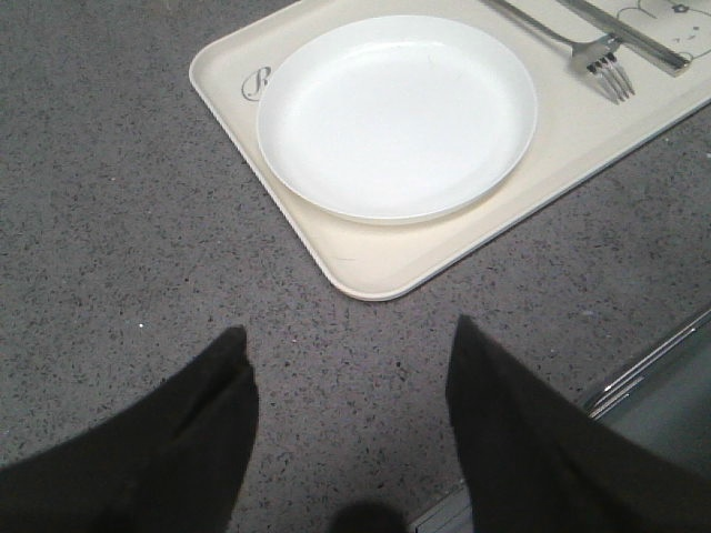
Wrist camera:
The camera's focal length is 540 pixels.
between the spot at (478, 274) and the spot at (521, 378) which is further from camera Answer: The spot at (478, 274), I'd say.
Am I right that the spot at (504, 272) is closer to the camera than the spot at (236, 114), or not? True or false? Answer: true
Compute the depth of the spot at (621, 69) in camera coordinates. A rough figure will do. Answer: Somewhere near 37 centimetres.
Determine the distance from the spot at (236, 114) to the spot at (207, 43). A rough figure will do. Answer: The distance is about 9 centimetres.
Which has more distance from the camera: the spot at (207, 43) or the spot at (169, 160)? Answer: The spot at (207, 43) is deeper.
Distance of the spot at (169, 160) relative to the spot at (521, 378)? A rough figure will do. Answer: Somewhere around 34 centimetres.
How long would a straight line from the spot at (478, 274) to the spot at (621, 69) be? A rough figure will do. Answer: Best guess: 19 centimetres.
